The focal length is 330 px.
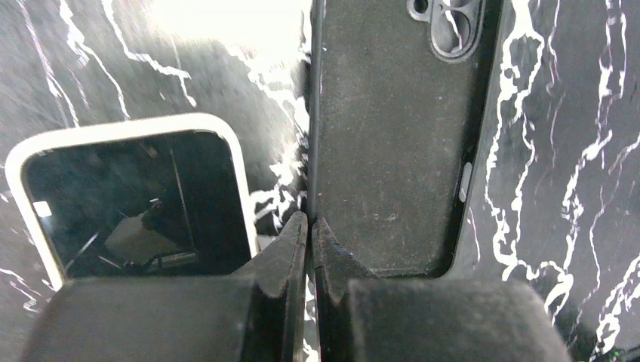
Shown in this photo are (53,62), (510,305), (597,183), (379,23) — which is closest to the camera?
(510,305)

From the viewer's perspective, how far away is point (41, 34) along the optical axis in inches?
4.11

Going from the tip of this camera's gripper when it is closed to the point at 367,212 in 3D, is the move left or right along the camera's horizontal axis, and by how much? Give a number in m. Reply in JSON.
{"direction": "right", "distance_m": 0.028}

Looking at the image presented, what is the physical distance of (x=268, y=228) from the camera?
14.9 centimetres

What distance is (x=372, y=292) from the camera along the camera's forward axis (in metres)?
0.033

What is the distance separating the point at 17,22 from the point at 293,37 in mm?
89

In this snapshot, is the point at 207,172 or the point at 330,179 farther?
the point at 330,179

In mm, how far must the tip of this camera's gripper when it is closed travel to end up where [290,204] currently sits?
12

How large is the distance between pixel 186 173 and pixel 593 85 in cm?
21.2

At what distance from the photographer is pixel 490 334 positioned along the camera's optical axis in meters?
0.030

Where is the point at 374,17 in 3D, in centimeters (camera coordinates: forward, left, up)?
(13.1, -2.5, 6.8)

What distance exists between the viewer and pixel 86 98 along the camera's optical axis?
113mm

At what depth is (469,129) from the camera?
162 mm

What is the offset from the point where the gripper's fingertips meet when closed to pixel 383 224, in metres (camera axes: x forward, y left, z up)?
(0.016, -0.037, -0.003)

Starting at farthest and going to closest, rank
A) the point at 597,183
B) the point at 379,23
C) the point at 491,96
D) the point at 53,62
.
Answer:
the point at 597,183
the point at 491,96
the point at 379,23
the point at 53,62

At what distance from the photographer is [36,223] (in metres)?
0.112

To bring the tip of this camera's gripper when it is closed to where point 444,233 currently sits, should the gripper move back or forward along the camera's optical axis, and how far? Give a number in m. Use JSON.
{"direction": "forward", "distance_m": 0.028}

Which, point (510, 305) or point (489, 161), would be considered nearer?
point (510, 305)

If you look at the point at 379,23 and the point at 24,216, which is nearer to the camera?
the point at 24,216

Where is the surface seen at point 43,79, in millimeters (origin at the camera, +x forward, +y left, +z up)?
(108, 91, 35)

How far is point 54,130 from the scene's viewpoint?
0.114 meters

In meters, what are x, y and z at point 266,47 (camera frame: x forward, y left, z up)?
(0.124, 0.018, 0.052)

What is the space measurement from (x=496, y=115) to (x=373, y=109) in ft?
0.225

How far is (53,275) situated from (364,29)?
0.152 metres

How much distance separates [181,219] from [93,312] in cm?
10.1

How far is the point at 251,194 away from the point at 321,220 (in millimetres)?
33

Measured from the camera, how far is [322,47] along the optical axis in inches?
5.11
